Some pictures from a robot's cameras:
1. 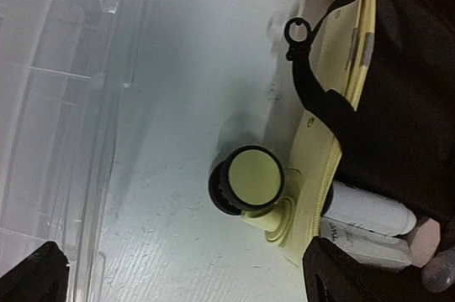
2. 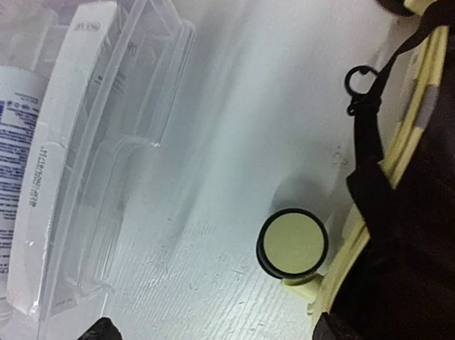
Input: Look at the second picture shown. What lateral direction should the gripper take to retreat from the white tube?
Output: Right.
